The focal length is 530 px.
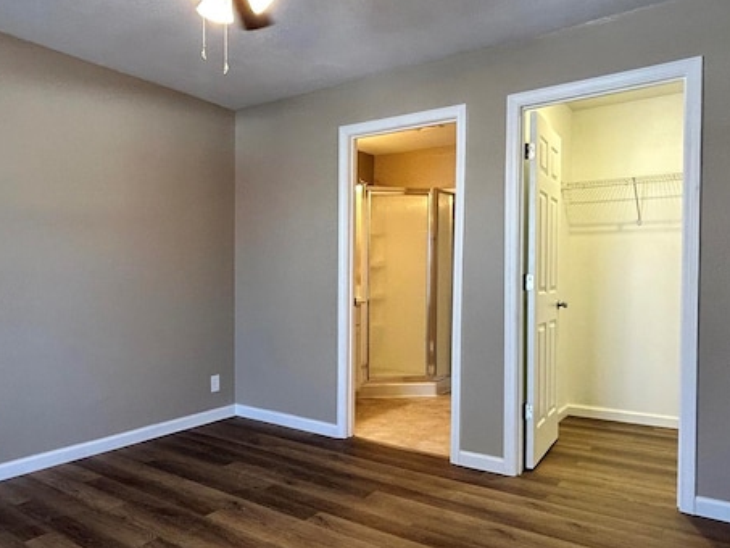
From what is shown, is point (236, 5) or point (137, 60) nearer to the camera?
point (236, 5)

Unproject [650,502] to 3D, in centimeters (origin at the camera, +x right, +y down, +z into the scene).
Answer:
(141, 114, 274)

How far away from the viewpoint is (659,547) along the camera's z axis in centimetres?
227

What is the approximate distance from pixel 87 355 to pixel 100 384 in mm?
214

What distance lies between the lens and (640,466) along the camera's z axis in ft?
10.7

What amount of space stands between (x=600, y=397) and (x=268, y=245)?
9.59 feet

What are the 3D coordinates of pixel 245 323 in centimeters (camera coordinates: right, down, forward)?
(-96, 40, 413)

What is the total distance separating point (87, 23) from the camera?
265cm

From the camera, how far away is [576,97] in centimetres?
292

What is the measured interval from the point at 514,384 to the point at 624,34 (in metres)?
1.87

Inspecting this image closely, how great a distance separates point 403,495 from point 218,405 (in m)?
1.89

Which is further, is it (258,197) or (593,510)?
(258,197)

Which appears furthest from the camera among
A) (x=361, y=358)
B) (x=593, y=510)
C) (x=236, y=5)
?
(x=361, y=358)

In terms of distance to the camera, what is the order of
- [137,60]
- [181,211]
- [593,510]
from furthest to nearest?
[181,211] > [137,60] > [593,510]

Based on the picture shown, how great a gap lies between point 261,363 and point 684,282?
9.09 ft

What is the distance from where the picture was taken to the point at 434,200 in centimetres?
551

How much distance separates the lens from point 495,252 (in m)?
3.12

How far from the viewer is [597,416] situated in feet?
14.4

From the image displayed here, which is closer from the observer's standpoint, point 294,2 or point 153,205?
point 294,2

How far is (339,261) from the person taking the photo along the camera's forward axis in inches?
145

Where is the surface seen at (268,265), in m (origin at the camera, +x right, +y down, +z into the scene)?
(-0.75, -0.06, 4.01)

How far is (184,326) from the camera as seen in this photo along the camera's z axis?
374 cm

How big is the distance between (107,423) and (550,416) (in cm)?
287
